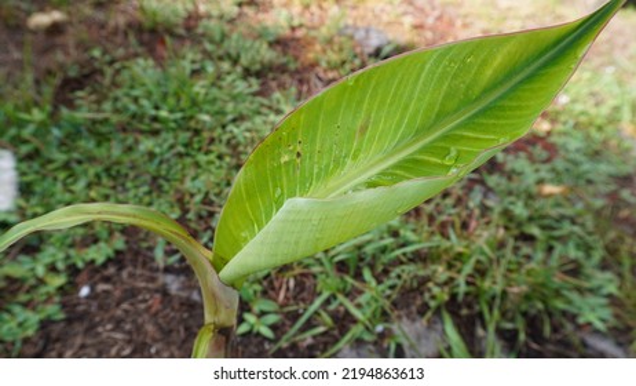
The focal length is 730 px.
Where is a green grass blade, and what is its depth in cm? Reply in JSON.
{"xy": [454, 338], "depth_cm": 76.3}
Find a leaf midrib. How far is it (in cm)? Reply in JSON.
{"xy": [442, 126], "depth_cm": 52.2}
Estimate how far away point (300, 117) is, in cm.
52.2
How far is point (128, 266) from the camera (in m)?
0.778
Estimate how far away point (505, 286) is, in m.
0.807
